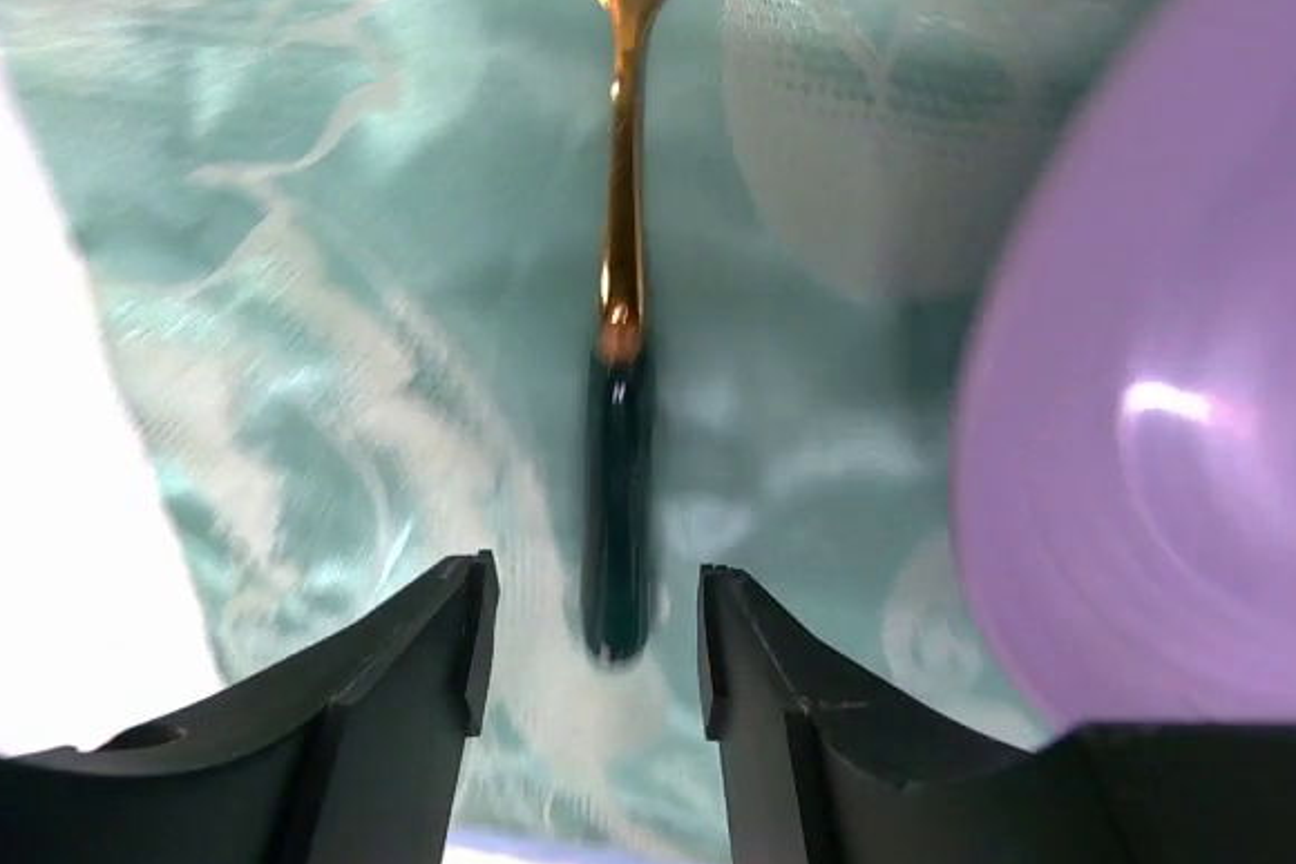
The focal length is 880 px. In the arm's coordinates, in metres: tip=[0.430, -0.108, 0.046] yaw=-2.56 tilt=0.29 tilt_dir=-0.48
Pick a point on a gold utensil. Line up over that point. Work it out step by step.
Gold utensil: pixel (622, 365)
Spot straight below the gripper: (615, 489)
Offset right in the picture ≈ 0.002 m
Offset up in the picture ≈ 0.029 m
Picture right, in the arm's axes = (cos(yaw), sin(yaw)) = (cos(-2.56), sin(-2.56)) = (-0.836, -0.549)
Picture up, in the arm's axes = (-sin(yaw), cos(yaw)) = (0.549, -0.836)
Move = offset right × picture right + offset up × picture up = 0.002 × (-0.836, -0.549) + 0.029 × (0.549, -0.836) = (0.014, -0.025) m
Target = tip + move = (0.430, -0.108) + (0.014, -0.025) = (0.444, -0.133) m
Distance to move = √(0.014² + (-0.025)²) = 0.029 m
Lined up to begin with (within 0.02 m)? 0.029 ≥ 0.02, so no
